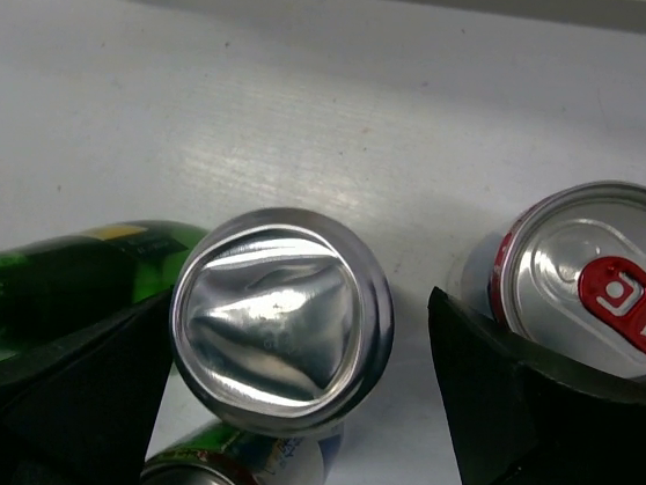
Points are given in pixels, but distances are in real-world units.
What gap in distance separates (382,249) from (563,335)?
0.474ft

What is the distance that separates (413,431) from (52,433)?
0.191 m

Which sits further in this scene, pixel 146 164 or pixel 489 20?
pixel 146 164

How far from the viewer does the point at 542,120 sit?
0.787 ft

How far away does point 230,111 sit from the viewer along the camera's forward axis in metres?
0.273

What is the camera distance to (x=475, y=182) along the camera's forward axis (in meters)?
0.242

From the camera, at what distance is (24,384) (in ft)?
0.244

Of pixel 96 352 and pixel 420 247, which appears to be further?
pixel 420 247

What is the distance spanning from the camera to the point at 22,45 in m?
0.307

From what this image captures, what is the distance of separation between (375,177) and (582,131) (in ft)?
0.358

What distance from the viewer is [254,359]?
0.102 metres

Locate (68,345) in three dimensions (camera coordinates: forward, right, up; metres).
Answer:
(0.097, -0.055, -0.022)

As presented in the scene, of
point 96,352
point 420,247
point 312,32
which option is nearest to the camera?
point 96,352

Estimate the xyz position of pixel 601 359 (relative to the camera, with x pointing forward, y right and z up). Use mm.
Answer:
(104, 64, -27)

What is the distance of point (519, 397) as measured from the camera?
0.080 m

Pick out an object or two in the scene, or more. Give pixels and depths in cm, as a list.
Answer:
- bottle (66, 278): 12.1 cm

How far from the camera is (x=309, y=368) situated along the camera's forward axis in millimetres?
99

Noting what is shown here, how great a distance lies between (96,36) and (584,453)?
0.342 m
